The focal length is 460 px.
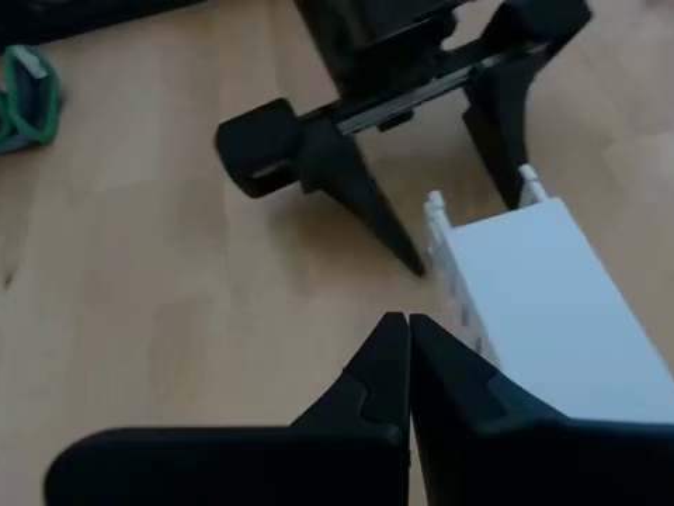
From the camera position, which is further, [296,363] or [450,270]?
[296,363]

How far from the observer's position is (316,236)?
25.4cm

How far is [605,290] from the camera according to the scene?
6.18 inches

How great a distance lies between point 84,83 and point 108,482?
0.401 meters

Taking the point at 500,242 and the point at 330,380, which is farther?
the point at 330,380

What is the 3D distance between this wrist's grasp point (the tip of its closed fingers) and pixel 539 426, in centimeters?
6.9

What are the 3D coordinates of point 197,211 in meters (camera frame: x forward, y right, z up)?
(0.279, -0.082, 0.025)

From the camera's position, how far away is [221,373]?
0.225 meters

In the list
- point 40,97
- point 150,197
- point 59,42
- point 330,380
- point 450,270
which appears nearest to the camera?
point 450,270

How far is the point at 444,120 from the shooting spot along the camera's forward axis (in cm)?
28.0

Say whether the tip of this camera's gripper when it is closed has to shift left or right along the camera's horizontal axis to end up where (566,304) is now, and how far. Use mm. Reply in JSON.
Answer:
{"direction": "right", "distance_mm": 63}

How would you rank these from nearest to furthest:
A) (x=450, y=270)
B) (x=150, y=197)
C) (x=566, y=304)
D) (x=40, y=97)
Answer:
(x=566, y=304), (x=450, y=270), (x=150, y=197), (x=40, y=97)

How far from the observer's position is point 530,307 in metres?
0.159

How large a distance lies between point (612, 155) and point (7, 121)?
15.18 inches

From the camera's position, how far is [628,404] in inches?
5.39

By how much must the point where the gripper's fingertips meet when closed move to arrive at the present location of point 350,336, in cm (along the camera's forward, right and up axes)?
(11.4, -1.0, -2.1)

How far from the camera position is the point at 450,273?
0.184m

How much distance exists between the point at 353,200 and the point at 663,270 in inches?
5.90

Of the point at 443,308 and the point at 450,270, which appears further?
the point at 443,308

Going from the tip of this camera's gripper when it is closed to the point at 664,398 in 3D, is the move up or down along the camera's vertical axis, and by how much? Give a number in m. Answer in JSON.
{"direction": "down", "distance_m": 0.026}

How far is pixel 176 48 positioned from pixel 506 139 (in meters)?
0.276

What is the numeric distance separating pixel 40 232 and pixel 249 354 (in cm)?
16.8

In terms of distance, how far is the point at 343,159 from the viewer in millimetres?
208

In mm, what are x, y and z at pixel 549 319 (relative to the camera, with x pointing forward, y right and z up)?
(155, 74, -23)

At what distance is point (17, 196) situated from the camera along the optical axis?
0.314 metres

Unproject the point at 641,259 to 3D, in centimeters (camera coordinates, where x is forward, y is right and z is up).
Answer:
(21.2, 14.6, -0.3)

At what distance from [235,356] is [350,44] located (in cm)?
15.4
